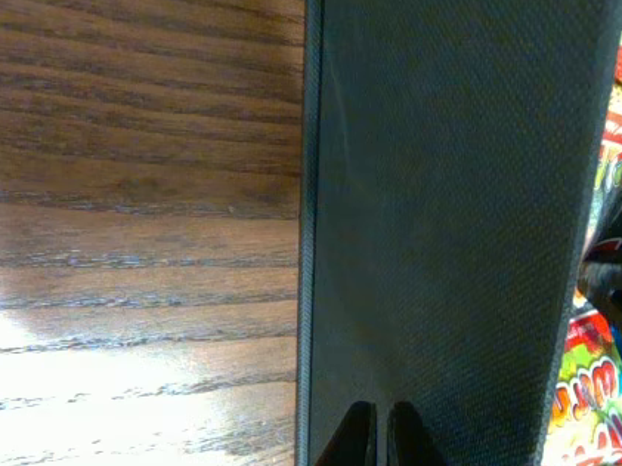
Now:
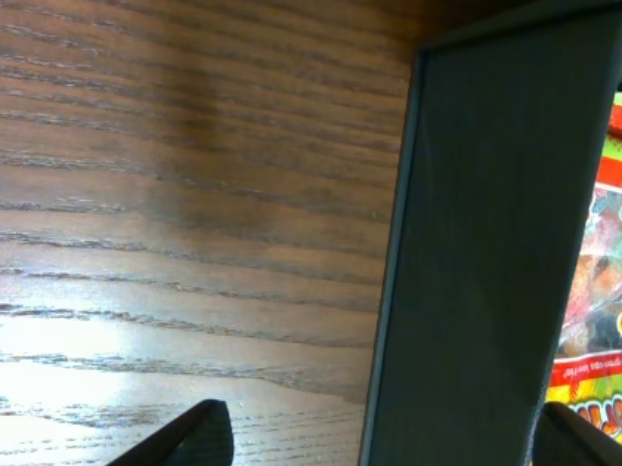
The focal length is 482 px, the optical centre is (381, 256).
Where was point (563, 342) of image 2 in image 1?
hidden
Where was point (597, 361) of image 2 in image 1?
hidden
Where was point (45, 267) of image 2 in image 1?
out of view
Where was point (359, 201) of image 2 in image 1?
[209, 192]
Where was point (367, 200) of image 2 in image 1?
[220, 188]
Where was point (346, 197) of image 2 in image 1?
[187, 188]
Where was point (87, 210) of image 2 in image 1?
out of view
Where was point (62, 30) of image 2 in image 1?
out of view
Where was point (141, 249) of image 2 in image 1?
out of view
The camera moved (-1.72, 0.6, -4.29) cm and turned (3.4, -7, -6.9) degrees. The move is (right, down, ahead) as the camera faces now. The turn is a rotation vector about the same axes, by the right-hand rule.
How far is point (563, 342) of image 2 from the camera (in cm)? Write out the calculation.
In image 1: hidden, so can't triangulate
Depth: about 19.3 cm
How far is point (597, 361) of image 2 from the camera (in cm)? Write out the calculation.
In image 1: hidden, so can't triangulate
Depth: about 19.9 cm
